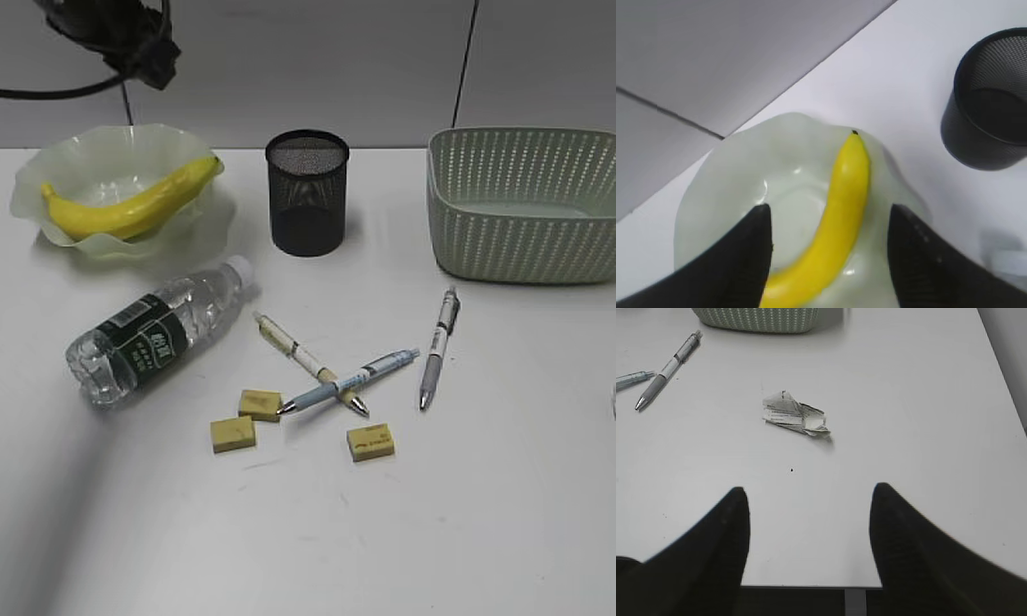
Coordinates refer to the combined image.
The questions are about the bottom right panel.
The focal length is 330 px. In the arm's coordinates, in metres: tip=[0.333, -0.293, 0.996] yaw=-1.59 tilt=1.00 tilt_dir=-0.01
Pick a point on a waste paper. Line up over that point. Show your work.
Waste paper: pixel (795, 415)
Where the gripper would land: (811, 596)
Offset right in the picture ≈ -0.017 m
Offset up in the picture ≈ 0.190 m
Picture right, in the arm's axes = (cos(yaw), sin(yaw)) = (cos(-1.59), sin(-1.59)) = (-0.019, -1.000)
Picture up, in the arm's axes = (-sin(yaw), cos(yaw)) = (1.000, -0.019)
Move = offset right · picture right + offset up · picture up = -0.017 · (-0.019, -1.000) + 0.190 · (1.000, -0.019) = (0.190, 0.013) m
New position = tip + move = (0.333, -0.293) + (0.190, 0.013) = (0.523, -0.280) m
Length of the move = √(0.190² + 0.013²) = 0.190 m
Lined up before the move (within 0.02 m)? 0.190 ≥ 0.02, so no
